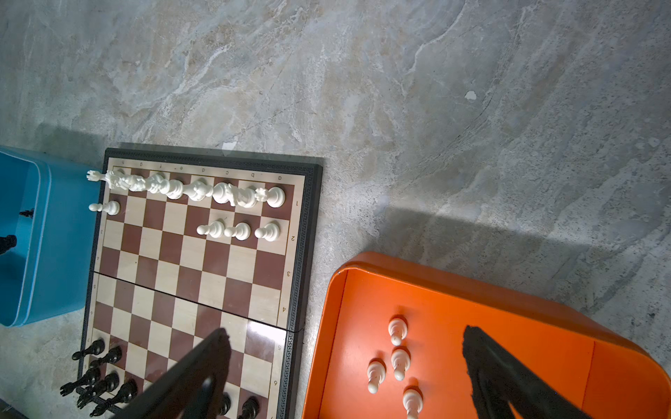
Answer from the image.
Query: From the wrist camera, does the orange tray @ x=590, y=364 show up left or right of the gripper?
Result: right
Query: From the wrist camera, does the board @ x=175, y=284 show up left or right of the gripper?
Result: left
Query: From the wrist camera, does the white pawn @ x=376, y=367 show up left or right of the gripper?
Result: right
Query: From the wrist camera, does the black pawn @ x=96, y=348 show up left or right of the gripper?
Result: left
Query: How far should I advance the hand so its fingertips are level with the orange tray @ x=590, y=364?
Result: 1.4 inches
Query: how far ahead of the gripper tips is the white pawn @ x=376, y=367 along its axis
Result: 2.3 inches
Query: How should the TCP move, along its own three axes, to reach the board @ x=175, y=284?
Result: left 7.1 inches, down 3.9 inches, forward 5.2 inches
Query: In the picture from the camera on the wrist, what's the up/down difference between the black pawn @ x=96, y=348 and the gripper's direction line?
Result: down 6.9 inches
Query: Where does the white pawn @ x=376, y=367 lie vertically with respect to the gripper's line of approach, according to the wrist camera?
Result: down 4.5 inches
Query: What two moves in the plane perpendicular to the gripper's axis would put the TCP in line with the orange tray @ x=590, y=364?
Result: right 6.8 inches, down 3.1 inches
